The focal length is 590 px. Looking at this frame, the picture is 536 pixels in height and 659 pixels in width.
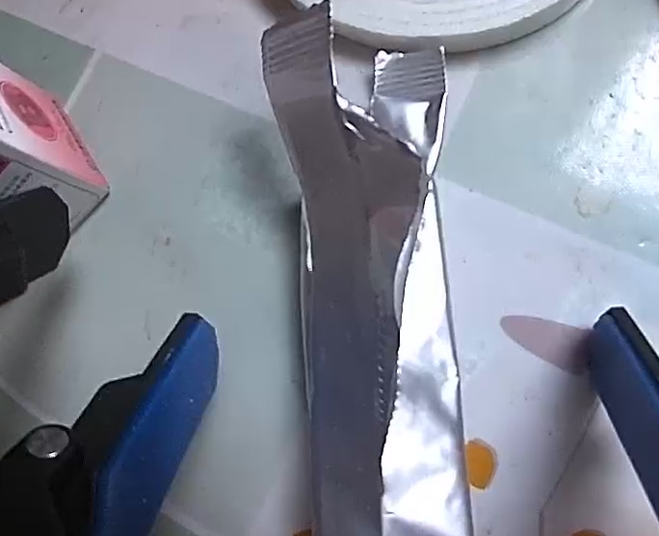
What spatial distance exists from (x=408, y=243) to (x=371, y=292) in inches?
0.43

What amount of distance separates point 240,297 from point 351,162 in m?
0.048

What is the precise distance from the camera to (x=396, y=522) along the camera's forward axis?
0.112 meters

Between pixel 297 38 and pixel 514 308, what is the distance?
72mm

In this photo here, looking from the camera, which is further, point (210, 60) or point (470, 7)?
point (210, 60)

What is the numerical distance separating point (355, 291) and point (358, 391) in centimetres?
1.9

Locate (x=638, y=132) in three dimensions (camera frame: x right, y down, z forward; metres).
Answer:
(0.071, -0.030, 0.122)

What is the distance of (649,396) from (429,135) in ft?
0.237

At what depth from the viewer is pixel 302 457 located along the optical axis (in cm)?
12.9

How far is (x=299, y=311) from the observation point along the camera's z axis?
0.134m

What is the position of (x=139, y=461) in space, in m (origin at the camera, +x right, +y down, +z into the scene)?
(-0.028, 0.029, 0.082)

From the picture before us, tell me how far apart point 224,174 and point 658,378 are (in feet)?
0.346

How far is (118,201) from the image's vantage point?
0.486 ft

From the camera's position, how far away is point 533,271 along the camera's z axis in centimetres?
12.4

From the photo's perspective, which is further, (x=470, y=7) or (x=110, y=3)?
(x=110, y=3)

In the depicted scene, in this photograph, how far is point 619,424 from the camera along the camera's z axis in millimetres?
97

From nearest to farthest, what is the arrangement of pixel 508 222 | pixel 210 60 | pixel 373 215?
pixel 373 215
pixel 508 222
pixel 210 60

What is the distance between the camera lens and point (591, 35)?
128 mm

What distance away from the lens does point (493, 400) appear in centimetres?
12.2

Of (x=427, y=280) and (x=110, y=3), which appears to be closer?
(x=427, y=280)

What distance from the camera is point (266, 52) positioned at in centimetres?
11.2

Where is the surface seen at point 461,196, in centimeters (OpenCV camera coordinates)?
(2.9, -1.6, 12.9)

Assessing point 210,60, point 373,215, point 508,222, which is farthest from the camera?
point 210,60
